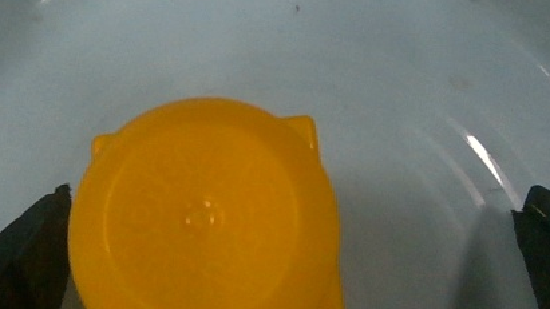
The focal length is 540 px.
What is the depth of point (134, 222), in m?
0.065
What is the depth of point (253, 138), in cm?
6.8
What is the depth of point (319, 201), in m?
0.065
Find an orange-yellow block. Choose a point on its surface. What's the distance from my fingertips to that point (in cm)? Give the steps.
Where the fingertips would meet: at (289, 218), depth ~ 10.0 cm
Orange-yellow block: at (204, 225), depth ~ 6.4 cm
Forward = object depth - fingertip depth = 6.4 - 10.0 = -3.6 cm
Right of the fingertips ~ -1.3 cm
Down from the fingertips ~ -0.7 cm
Distance = sqrt(forward**2 + right**2 + down**2) = sqrt((-3.6)**2 + (-1.3)**2 + (-0.7)**2) = 3.9 cm
